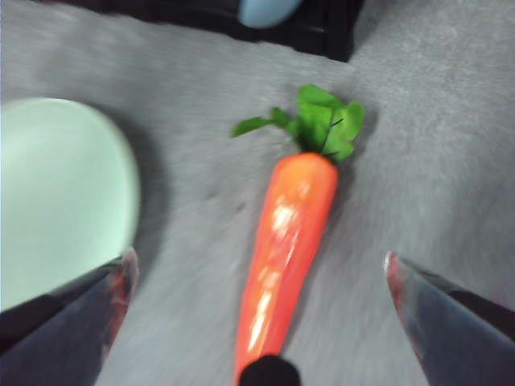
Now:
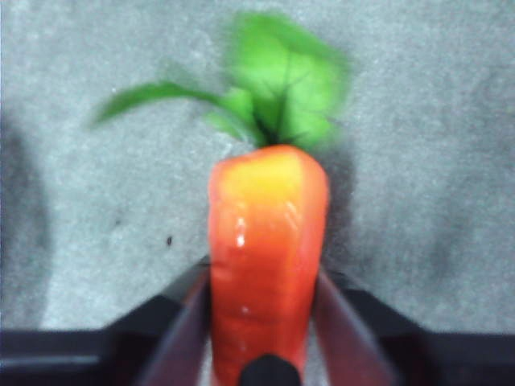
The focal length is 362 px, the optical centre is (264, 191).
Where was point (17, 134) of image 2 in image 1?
[153, 141]
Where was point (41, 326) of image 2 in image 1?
[159, 254]
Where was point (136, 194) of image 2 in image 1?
[222, 179]
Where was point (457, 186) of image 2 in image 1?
[416, 183]
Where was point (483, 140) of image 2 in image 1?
[434, 157]
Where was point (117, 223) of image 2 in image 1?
[209, 195]
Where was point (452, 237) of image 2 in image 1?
[410, 212]
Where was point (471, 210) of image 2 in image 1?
[423, 197]
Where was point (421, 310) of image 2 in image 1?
[388, 253]
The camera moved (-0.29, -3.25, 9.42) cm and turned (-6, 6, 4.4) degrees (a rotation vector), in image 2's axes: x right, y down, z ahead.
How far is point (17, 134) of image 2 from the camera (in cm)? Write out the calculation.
In image 1: (153, 141)
Lens distortion: small
With the camera's turn undone = (153, 141) rotated by (6, -6, -4.4) degrees = (102, 110)
Parallax in x = 102 - 17 = 85 px
Pixels from centre = 102 - 264 = -162 px
Depth = (focal length · move right - pixels from centre · move ahead) / parallax = (362 · (-0.29) - (-162) · 9.42) / 85 = (-104.98 - (-1526.04)) / 85 = 1421.06 / 85 = 16.7 cm
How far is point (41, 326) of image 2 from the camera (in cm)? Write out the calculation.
In image 1: (159, 254)
Lens distortion: small
With the camera's turn undone = (159, 254) rotated by (6, -6, -4.4) degrees = (122, 227)
Parallax in y = 227 - 326 = -99 px
Pixels from centre = 227 - 191 = 36 px
Depth = (focal length · move down - pixels from centre · move ahead) / parallax = (362 · (-3.25) - 36 · 9.42) / (-99) = (-1176.5 - 339.12) / (-99) = -1515.62 / (-99) = 15.3 cm
